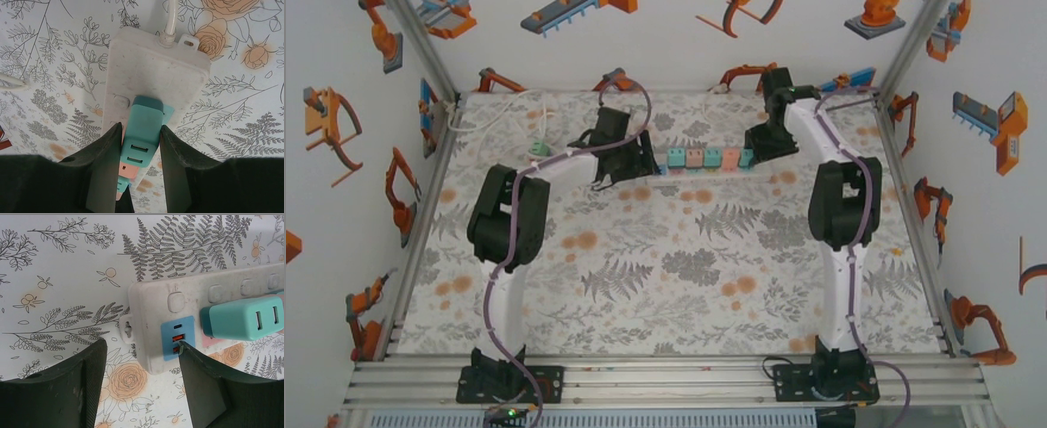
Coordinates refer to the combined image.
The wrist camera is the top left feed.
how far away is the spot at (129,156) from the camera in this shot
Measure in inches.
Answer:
Maybe 5.6 in.
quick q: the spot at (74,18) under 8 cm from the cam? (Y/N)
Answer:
N
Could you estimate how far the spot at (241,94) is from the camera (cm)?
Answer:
16.2 cm from the camera.
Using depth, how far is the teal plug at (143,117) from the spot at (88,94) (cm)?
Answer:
roughly 11.0 cm
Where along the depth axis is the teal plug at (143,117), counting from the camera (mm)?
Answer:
That's 135 mm.
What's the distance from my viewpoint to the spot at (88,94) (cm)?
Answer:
Somewhere near 21.9 cm.
